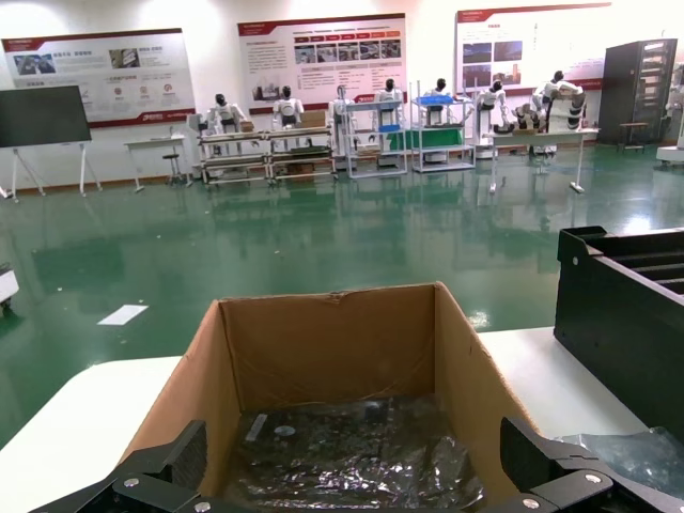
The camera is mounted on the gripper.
In this picture, how far from the camera is the box near <320, 343>?
=> 0.46 m.
What's the distance to the spot at <197, 235> from the camera position?
=> 4.34 m.
Checking: how far is the box near <320, 343> from the grey bag near <630, 454>?
=> 0.33 m.
From where this photo was taken, how far away is the grey bag near <630, 454>?
=> 0.41 m.
